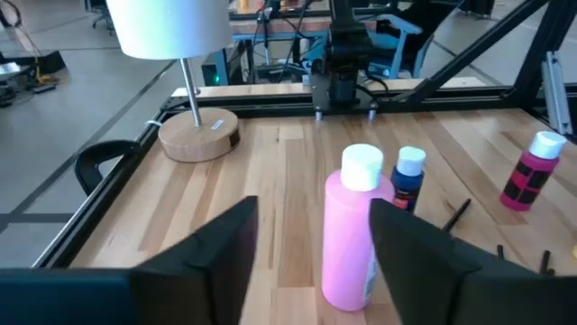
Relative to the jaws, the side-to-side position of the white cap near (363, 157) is 3.8cm to the right.
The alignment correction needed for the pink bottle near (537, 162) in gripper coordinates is 26.8cm to the right and 5.3cm down.
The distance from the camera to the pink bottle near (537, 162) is 32.5cm.
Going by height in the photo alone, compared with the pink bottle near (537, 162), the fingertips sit lower.
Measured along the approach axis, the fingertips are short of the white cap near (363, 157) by 8.8cm.
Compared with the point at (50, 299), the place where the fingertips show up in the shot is higher.
